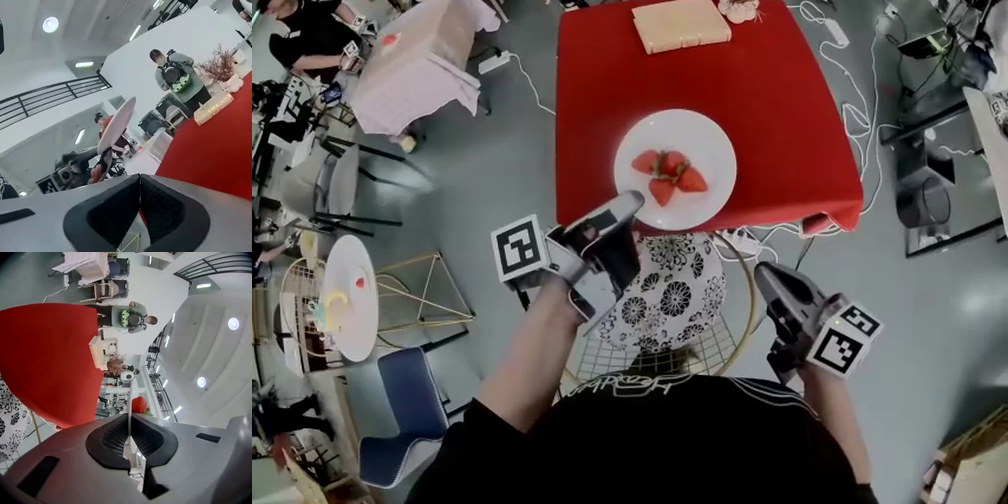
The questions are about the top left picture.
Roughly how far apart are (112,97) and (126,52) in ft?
5.157

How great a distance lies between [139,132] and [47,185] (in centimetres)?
370.7

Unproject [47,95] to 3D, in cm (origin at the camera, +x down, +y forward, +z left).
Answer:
(-81.5, 307.7, 224.3)

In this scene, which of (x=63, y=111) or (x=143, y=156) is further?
(x=63, y=111)

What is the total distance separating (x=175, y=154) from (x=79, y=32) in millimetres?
5950

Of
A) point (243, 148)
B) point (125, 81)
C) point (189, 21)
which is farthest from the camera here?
point (125, 81)

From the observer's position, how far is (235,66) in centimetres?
174.2

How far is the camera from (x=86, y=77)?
4.151 meters

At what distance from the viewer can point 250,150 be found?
19.1cm

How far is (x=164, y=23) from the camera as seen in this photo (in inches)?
97.90

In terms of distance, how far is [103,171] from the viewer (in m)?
0.268

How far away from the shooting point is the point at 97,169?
26.8 centimetres

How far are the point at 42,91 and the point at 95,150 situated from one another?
377.3cm

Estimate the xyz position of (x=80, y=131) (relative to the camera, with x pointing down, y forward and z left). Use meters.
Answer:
(0.218, 4.455, 1.708)

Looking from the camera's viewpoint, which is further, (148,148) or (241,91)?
(148,148)

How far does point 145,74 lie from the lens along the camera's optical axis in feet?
10.866

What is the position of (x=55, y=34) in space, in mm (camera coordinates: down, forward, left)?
(-3497, 3690, 2866)

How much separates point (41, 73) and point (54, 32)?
190.2cm

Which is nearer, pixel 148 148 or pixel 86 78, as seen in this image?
pixel 148 148

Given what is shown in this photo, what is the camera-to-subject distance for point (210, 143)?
1.199ft

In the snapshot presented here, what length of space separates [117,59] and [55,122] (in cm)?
271.7

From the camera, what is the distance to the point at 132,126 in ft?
12.872

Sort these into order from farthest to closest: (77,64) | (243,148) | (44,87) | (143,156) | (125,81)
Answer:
(77,64) → (125,81) → (44,87) → (143,156) → (243,148)
